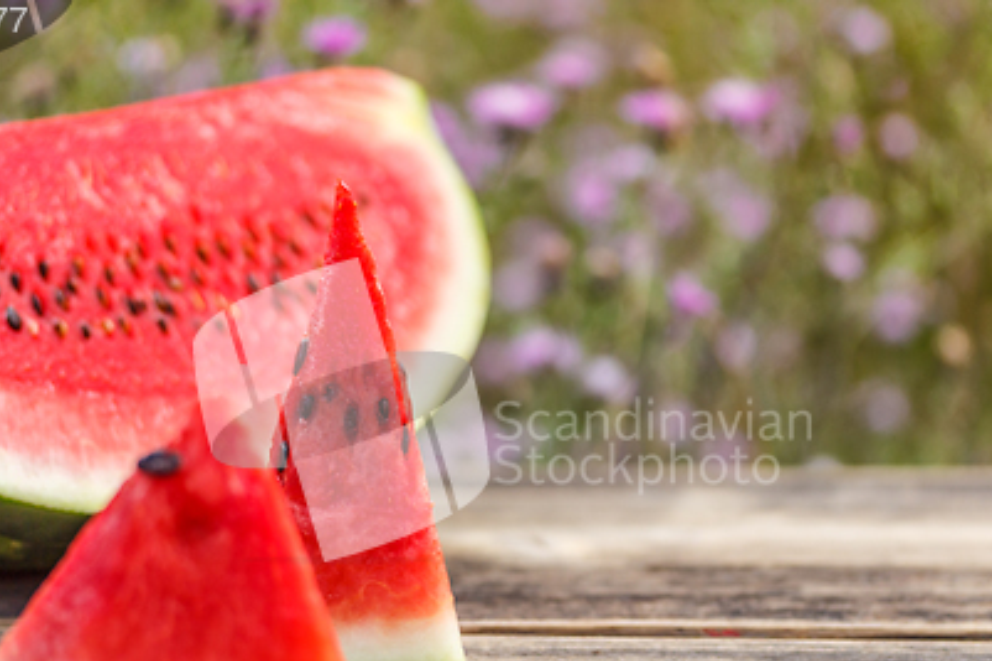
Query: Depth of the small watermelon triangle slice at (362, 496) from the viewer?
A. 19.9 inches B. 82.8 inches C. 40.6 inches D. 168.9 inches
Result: A. 19.9 inches
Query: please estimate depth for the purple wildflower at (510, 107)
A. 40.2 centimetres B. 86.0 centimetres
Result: B. 86.0 centimetres
